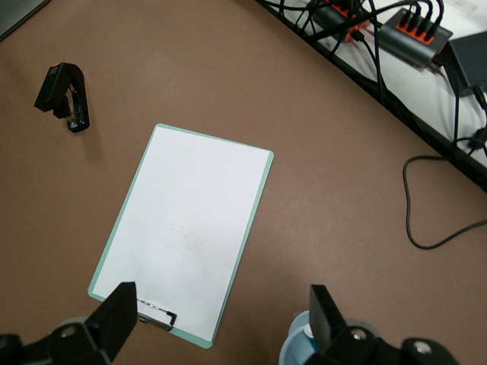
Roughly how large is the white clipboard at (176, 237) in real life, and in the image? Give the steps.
Real size: about 29.9 cm
Opposite edges: (149, 318), (210, 136)
Apparent size = sqrt((210 - 149)^2 + (318 - 136)^2) = 192 px
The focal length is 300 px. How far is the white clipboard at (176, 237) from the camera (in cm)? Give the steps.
Distance from the camera = focal length * real size / apparent size = 300 * 29.9 / 192 = 46.7 cm
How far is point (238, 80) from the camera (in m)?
0.519
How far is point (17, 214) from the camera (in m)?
0.537
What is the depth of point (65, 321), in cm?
46.6
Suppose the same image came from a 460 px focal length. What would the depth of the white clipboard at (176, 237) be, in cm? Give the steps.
Distance from the camera = focal length * real size / apparent size = 460 * 29.9 / 192 = 71.6 cm
